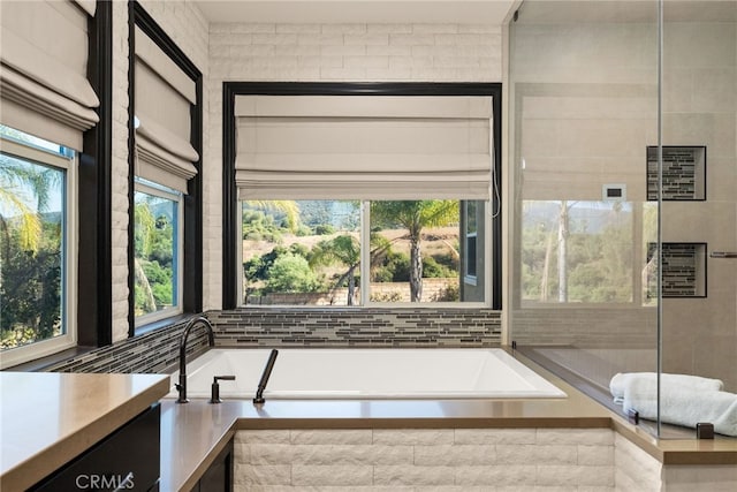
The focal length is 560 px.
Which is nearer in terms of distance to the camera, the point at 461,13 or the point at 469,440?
the point at 469,440

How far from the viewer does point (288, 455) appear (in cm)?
204

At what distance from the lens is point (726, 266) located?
273cm

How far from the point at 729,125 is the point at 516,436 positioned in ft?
6.02

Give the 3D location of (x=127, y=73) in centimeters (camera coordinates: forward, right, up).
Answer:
(229, -98, 70)

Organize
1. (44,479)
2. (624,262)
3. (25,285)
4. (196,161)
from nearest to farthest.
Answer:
(44,479), (25,285), (624,262), (196,161)

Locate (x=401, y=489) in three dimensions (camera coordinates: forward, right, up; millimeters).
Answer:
(2041, 119, -881)

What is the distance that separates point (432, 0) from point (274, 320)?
6.77 ft

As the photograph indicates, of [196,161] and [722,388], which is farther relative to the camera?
[196,161]

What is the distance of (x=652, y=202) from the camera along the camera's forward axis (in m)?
2.07

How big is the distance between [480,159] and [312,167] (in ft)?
3.36

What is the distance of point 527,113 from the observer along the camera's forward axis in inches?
122

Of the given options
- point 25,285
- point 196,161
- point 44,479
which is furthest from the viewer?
point 196,161

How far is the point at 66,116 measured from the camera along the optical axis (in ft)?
6.23

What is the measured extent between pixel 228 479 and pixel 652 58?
212 centimetres

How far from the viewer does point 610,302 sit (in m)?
2.28

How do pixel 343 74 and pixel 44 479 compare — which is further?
pixel 343 74

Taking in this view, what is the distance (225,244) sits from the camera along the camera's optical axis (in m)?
3.48

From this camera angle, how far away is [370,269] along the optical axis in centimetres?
355

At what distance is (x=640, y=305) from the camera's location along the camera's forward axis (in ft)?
6.79

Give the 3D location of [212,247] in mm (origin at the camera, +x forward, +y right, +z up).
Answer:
(3465, -961, -7)

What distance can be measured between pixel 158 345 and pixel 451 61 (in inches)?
91.6

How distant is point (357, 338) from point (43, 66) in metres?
2.24
